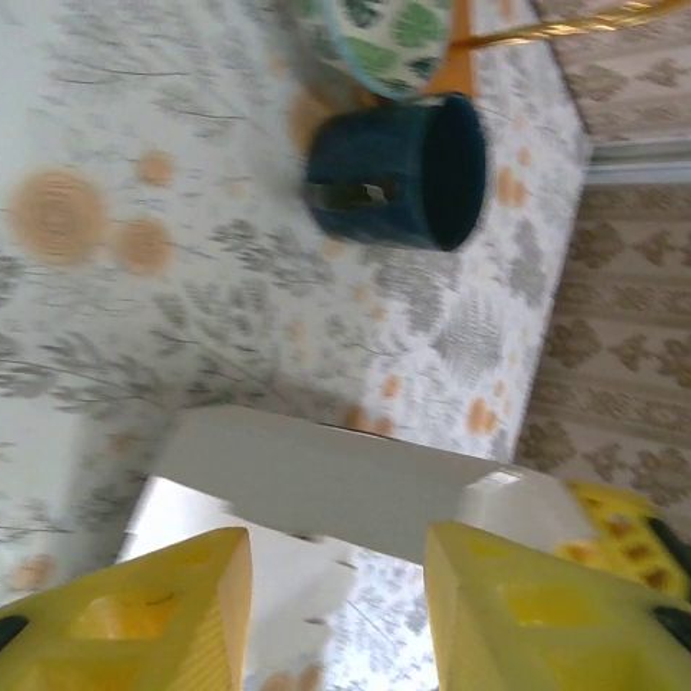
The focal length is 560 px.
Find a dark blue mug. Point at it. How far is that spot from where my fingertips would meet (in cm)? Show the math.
Where the fingertips would meet: pixel (339, 551), depth ~ 9.4 cm
Dark blue mug: pixel (396, 179), depth ~ 29.4 cm
Forward = object depth - fingertip depth = 29.4 - 9.4 = 20.0 cm
Right of the fingertips ~ 3.4 cm
Down from the fingertips ~ -12.2 cm
Distance = sqrt(forward**2 + right**2 + down**2) = sqrt(20.0**2 + 3.4**2 + (-12.2)**2) = 23.7 cm
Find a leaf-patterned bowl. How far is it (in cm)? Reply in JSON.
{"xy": [389, 43], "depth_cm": 35.3}
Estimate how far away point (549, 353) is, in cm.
76.2
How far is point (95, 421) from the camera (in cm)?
26.9
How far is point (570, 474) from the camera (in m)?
0.702
